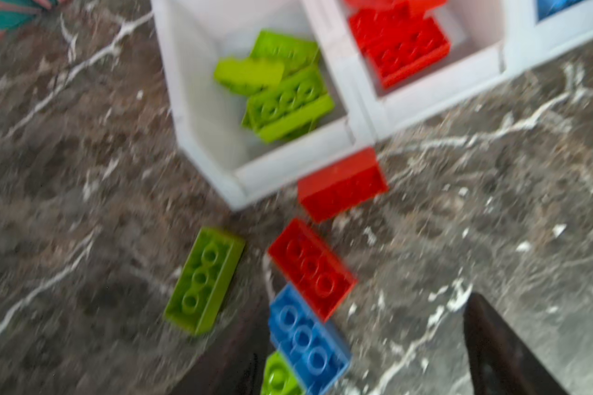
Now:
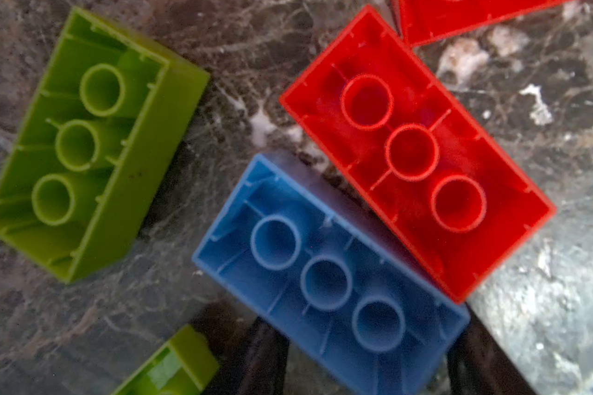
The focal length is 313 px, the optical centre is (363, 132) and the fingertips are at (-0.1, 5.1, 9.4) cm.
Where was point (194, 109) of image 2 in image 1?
[240, 256]
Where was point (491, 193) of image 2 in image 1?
[335, 280]
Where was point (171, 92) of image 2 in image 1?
[233, 252]
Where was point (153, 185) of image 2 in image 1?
[224, 292]
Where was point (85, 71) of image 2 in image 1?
[204, 249]
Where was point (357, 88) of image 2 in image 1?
[291, 244]
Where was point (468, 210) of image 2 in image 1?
[327, 288]
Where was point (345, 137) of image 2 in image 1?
[288, 263]
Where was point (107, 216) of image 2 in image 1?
[210, 306]
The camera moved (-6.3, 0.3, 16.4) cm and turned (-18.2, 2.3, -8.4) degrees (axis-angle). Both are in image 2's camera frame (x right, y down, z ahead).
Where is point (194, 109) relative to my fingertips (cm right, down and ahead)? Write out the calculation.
Same point in image 1: (240, 256)
Lens distortion: small
Corrected for the turn = (240, 256) rotated by (18.2, -2.3, 8.4) degrees = (224, 133)
Shift in x = 224 - 194 = 30 px
Pixels from centre = 224 - 363 = -139 px
Depth = (focal length * move right - pixels from centre * move ahead) / shift = (313 * (-6.3) - (-139) * 16.4) / 30 = (-1971.9 - (-2279.6)) / 30 = 307.7 / 30 = 10.3 cm
Right of the camera = (x - centre x) * depth / focal length = (194 - 363) * 10.3 / 313 = -5.6 cm
Down from the camera = (y - centre y) * depth / focal length = (109 - 132) * 10.3 / 313 = -0.8 cm
Offset = (right, down, depth) - fingertips = (-5.6, -0.8, 10.3) - (-0.1, 5.1, 9.4) = (-5.5, -5.9, 0.9) cm
Between the fingers? no
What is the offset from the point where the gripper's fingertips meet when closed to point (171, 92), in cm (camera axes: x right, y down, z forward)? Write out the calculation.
Same point in image 1: (233, 252)
Lens distortion: small
Corrected for the turn = (233, 252) rotated by (18.2, -2.3, 8.4) degrees = (217, 129)
Shift in x = 217 - 171 = 46 px
Pixels from centre = 217 - 363 = -146 px
Depth = (focal length * move right - pixels from centre * move ahead) / shift = (313 * (-6.3) - (-146) * 16.4) / 46 = (-1971.9 - (-2394.4)) / 46 = 422.5 / 46 = 9.2 cm
Right of the camera = (x - centre x) * depth / focal length = (171 - 363) * 9.2 / 313 = -5.6 cm
Down from the camera = (y - centre y) * depth / focal length = (92 - 132) * 9.2 / 313 = -1.2 cm
Offset = (right, down, depth) - fingertips = (-5.6, -1.2, 9.2) - (-0.1, 5.1, 9.4) = (-5.5, -6.3, -0.2) cm
Between the fingers? no
